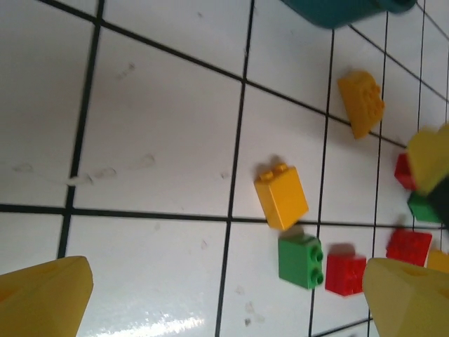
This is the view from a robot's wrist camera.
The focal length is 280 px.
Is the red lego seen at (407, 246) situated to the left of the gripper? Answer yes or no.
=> No.
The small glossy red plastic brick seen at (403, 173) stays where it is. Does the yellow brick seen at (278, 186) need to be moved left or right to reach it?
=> right
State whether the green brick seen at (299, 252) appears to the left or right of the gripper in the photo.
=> right
